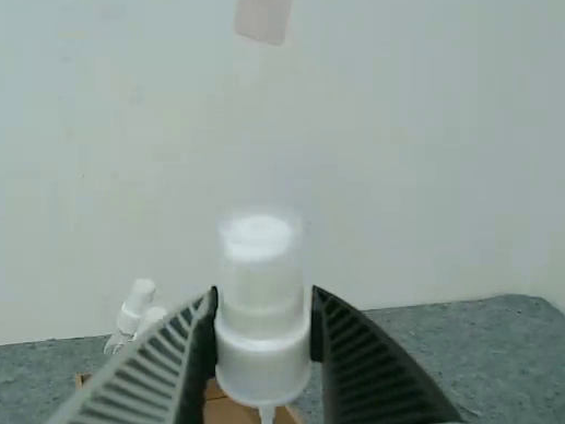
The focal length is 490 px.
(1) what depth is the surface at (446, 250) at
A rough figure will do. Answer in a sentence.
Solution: The estimated depth of the surface at (446, 250) from the camera is 0.74 m.
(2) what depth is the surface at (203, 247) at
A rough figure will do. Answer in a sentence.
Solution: The estimated depth of the surface at (203, 247) from the camera is 0.57 m.
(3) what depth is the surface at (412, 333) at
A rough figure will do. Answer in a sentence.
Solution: The estimated depth of the surface at (412, 333) from the camera is 0.69 m.
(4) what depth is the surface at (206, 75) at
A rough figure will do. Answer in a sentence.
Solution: The estimated depth of the surface at (206, 75) from the camera is 0.51 m.
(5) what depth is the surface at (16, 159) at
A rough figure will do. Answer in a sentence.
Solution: The estimated depth of the surface at (16, 159) from the camera is 0.47 m.
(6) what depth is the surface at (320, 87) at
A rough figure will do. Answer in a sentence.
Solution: The estimated depth of the surface at (320, 87) from the camera is 0.57 m.
